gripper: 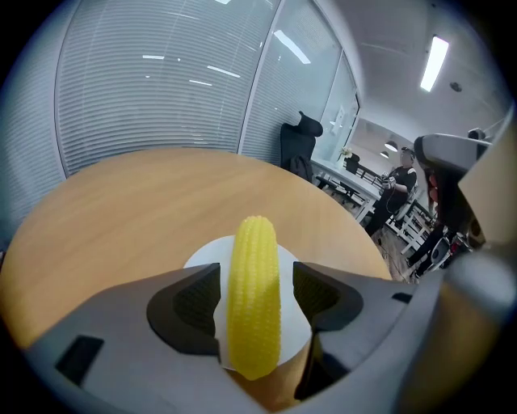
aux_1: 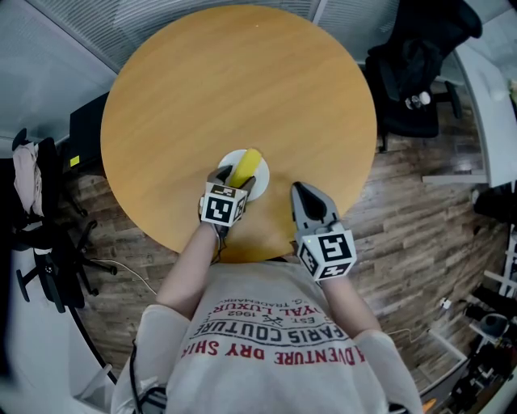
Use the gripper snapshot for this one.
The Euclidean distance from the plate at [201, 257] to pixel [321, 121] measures 186.0 cm.
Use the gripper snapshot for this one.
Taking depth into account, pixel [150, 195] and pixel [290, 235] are 30.2 cm apart.
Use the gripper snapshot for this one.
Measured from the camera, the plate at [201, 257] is 13.5 cm away.
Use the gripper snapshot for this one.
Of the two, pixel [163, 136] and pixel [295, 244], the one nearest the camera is pixel [295, 244].
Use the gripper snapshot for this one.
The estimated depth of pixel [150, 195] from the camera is 21.3 cm.
